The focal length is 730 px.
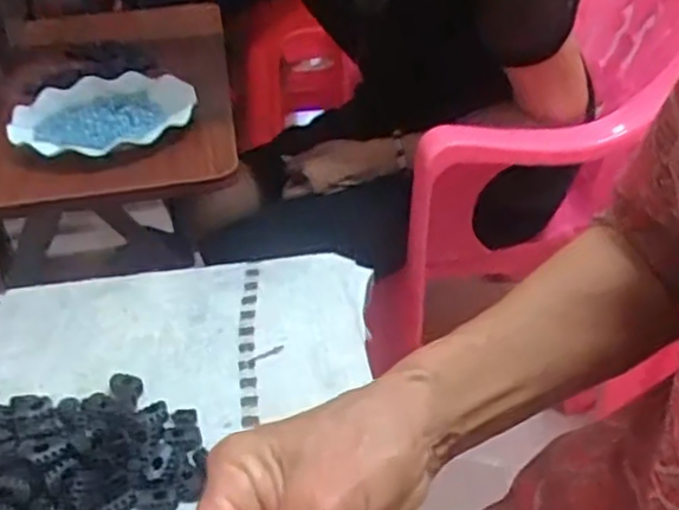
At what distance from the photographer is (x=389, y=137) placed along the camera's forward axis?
0.855 meters

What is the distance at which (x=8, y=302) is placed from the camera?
0.565 m

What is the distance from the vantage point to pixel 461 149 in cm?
75.5

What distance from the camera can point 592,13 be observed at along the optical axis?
1.023 meters

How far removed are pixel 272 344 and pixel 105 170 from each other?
0.288 m

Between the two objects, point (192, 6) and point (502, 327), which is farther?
point (192, 6)

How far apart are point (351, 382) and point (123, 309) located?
0.189 meters

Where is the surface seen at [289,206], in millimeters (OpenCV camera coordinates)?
(-60, -58, 876)

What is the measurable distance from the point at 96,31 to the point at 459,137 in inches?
23.46

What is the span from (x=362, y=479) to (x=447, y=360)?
76 millimetres

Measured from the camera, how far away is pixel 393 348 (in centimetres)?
89.9

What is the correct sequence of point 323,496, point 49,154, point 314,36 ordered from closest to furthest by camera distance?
point 323,496 → point 49,154 → point 314,36

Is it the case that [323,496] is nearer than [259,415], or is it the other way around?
[323,496]

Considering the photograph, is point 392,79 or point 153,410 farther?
point 392,79

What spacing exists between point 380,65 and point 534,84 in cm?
17.3

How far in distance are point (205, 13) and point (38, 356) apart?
2.362 feet

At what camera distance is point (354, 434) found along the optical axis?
0.932ft

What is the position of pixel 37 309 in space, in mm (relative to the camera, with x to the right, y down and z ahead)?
(-234, 42, 560)

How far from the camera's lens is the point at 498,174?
32.97 inches

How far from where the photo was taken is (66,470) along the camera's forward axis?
39.2 centimetres

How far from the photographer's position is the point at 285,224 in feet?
2.920

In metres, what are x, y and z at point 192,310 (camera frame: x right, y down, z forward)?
(-0.111, 0.042, 0.548)

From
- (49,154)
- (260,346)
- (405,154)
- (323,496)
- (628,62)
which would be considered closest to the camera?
(323,496)
